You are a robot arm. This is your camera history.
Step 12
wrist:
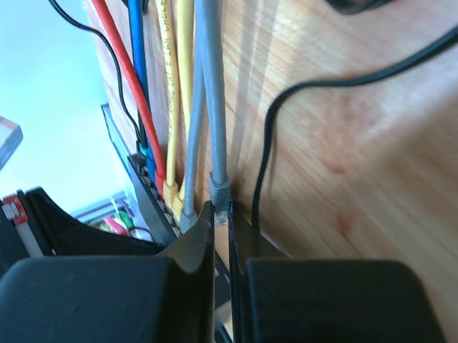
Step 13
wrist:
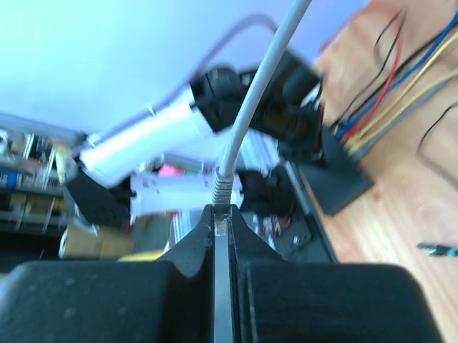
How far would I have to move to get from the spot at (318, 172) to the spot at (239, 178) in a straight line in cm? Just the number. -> 15.6
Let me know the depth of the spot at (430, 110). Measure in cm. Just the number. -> 41.2
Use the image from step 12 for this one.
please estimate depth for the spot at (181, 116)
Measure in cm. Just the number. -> 15.4
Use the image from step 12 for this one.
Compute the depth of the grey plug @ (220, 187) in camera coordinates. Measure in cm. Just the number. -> 12.9
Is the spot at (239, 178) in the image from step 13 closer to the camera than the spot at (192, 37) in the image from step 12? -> no
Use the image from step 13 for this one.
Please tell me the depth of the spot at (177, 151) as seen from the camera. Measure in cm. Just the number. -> 87.0
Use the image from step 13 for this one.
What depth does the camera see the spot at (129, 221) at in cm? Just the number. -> 46.4
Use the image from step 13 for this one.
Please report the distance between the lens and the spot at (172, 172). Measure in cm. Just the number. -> 88.1
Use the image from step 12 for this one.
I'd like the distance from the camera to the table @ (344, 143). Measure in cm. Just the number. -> 7.1
